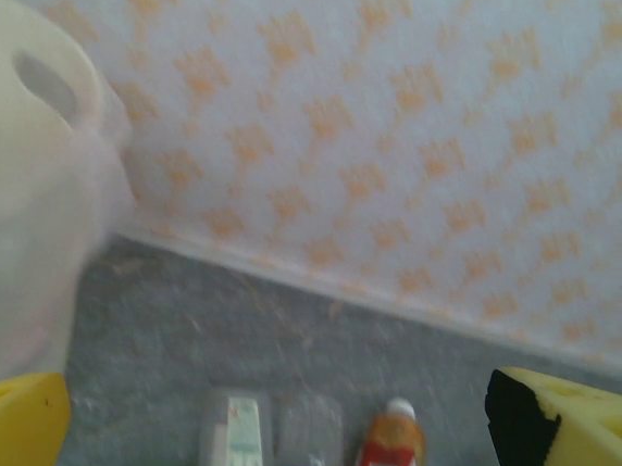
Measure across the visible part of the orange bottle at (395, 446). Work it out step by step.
True size: about 6.0 cm
Opposite edges: (362, 446), (424, 446)
Size in pixels = 424 - 362 = 62 px
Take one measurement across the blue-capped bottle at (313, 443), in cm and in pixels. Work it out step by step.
True size: about 5.8 cm
Opposite edges: (278, 443), (343, 443)
Size in pixels = 343 - 278 = 65 px
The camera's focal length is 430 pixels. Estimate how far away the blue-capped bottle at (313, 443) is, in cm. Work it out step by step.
Distance from the camera = focal length * true size / size in pixels = 430 * 5.8 / 65 = 38.4 cm
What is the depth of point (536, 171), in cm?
48.9
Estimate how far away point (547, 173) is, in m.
0.490
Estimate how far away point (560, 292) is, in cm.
61.0
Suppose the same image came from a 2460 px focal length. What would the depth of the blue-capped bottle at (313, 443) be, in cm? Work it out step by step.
Distance from the camera = focal length * true size / size in pixels = 2460 * 5.8 / 65 = 219.5 cm
